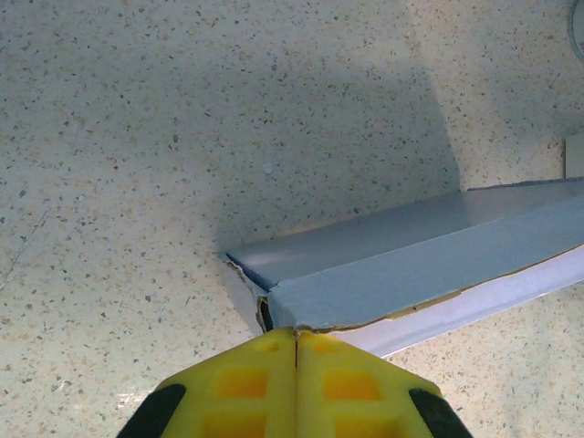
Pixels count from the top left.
Q: What's the distance from my viewpoint to pixel x=265, y=112? In centimeters, please. Round it. Spell it out.
A: twenty-five centimetres
Q: Depth estimate for pixel x=54, y=391, please. In centimeters, please. Round it. Spell it out.
A: twenty-one centimetres
Q: What's the distance to pixel x=66, y=146 from the camera position? In centimeters, please. Round it. Spell it out.
A: twenty-two centimetres
